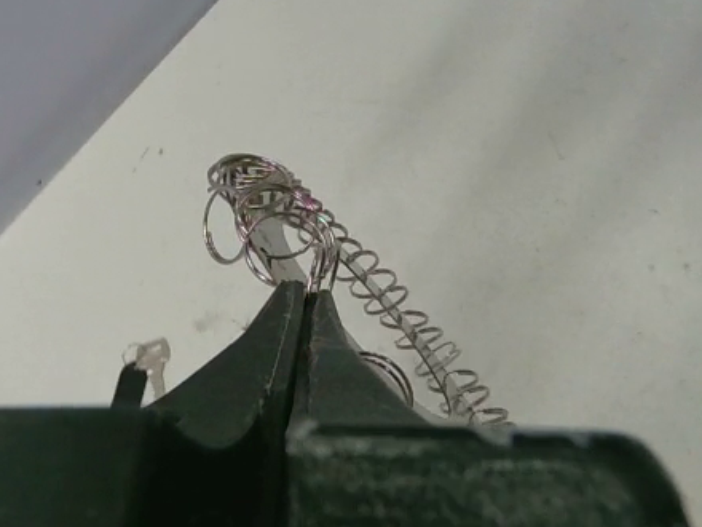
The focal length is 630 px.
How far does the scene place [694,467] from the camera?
0.316 metres

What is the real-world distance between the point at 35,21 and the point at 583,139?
484mm

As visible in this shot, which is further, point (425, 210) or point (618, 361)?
point (425, 210)

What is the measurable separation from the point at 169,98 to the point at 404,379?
1.203 feet

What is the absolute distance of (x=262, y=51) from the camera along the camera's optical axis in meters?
0.571

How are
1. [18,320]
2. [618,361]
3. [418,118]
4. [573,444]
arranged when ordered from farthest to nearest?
1. [18,320]
2. [418,118]
3. [618,361]
4. [573,444]

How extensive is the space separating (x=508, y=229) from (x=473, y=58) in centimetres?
15.8

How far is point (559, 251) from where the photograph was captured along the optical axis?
1.276 feet

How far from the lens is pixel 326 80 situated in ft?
1.724

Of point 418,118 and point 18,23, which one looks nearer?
point 418,118

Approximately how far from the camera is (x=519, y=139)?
0.437 m

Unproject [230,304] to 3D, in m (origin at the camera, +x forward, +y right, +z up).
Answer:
(0.450, -0.087, -0.029)

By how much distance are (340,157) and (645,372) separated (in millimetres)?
256

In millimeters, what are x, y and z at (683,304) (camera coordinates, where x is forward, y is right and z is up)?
(353, 183, -22)

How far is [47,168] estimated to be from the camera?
0.619 m

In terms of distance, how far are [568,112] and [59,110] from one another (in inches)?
18.87

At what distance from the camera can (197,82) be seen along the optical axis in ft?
1.911

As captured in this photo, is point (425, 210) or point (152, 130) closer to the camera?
point (425, 210)

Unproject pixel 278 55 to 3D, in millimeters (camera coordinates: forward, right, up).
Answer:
(562, -66, 190)

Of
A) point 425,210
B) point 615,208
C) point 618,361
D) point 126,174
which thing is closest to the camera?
point 618,361

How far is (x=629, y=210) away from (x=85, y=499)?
1.323ft

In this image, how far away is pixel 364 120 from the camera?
0.491 metres

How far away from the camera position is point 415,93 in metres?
0.488
